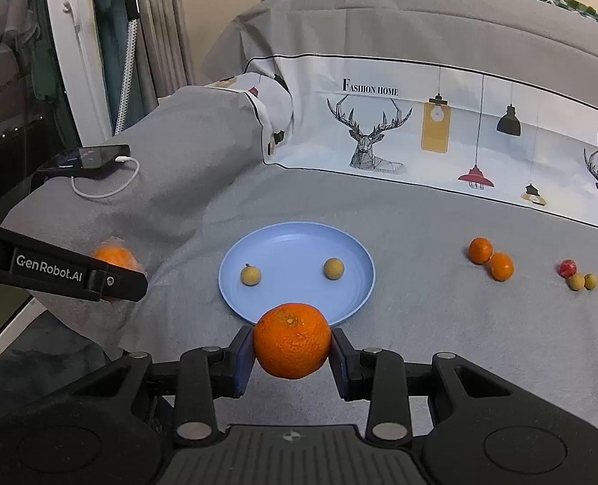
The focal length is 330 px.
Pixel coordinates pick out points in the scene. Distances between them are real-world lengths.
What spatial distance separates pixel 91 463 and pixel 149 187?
41.8 cm

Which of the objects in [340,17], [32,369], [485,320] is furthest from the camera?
[340,17]

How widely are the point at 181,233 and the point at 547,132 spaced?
2.484 ft

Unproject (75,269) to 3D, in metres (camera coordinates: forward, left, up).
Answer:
(0.126, 0.102, -0.011)

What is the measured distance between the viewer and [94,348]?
0.29m

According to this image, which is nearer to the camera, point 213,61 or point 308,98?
point 308,98

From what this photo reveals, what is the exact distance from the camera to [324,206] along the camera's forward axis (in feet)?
1.89

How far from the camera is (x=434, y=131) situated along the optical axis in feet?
2.17

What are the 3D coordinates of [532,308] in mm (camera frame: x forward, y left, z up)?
(364, -319, -85)

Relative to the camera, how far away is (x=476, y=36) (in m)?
0.53

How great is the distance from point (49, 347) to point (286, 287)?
0.30 m

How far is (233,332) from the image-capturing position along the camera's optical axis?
372 millimetres

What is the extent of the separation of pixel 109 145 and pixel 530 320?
25.09 inches

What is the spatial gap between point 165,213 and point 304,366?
0.39 m

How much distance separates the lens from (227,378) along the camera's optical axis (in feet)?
0.30

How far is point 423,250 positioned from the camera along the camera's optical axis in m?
0.47

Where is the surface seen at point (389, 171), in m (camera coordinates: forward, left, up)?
(0.666, -0.188, 0.149)

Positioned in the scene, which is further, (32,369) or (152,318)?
(152,318)

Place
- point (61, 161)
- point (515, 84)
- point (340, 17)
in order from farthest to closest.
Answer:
1. point (340, 17)
2. point (515, 84)
3. point (61, 161)

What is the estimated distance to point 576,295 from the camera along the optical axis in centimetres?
36.8

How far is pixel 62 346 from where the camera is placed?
269 millimetres

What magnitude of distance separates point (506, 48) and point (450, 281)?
536 millimetres
